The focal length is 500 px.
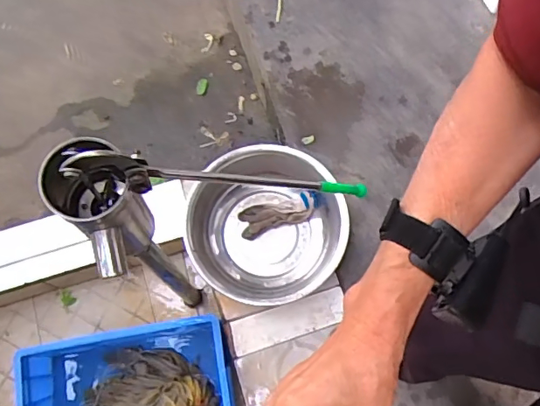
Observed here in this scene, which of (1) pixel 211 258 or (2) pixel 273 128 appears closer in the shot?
(1) pixel 211 258

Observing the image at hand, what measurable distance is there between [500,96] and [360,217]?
2.806 feet

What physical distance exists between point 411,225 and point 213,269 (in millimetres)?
792

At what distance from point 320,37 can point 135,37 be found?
55.3cm

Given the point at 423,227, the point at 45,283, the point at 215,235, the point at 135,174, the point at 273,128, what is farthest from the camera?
the point at 273,128

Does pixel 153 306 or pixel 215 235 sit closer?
pixel 215 235

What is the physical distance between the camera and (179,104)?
1450 millimetres

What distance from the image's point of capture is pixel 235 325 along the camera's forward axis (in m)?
1.133

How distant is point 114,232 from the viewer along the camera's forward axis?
1.856 ft

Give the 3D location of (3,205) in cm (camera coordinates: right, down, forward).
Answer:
(-69.8, 0.6, 131.6)

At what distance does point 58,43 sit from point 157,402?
1.037 meters

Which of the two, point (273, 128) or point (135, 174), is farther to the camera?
point (273, 128)

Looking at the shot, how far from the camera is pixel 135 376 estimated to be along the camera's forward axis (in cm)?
117.0

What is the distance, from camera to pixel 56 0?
1488 mm

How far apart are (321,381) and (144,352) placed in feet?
3.167

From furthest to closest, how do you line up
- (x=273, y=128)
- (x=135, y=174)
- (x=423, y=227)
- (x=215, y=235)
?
(x=273, y=128)
(x=215, y=235)
(x=135, y=174)
(x=423, y=227)

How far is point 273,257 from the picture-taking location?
1.189 metres

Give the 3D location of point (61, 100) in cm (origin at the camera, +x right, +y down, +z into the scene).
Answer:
(-59.6, -29.4, 143.5)

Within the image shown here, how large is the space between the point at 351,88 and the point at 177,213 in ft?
1.779

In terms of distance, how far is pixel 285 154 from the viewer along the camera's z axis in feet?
3.790

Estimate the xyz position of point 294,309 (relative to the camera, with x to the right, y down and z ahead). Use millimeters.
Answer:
(57, 242, 1145)

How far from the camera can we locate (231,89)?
4.819ft

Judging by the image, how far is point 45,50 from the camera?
1.456 metres
